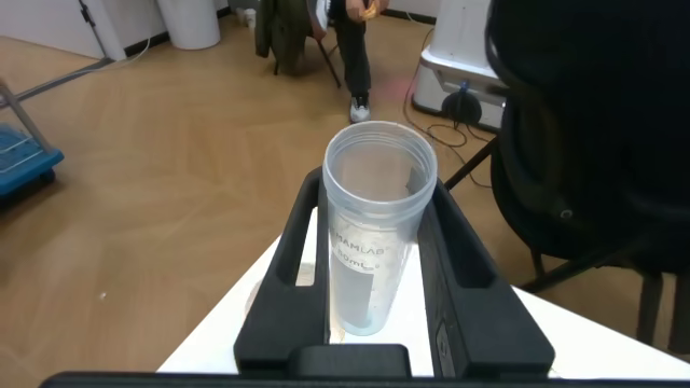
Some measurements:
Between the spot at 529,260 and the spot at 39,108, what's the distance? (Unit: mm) 2525 mm
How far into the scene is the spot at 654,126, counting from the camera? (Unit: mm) 475 mm
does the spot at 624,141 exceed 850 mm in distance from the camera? no
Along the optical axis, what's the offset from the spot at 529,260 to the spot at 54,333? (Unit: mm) -217 mm
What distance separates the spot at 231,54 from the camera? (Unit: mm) 2415 mm
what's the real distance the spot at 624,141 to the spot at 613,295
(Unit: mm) 902 mm
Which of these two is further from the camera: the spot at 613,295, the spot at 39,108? the spot at 39,108
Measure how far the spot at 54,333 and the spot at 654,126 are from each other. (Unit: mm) 1475 mm
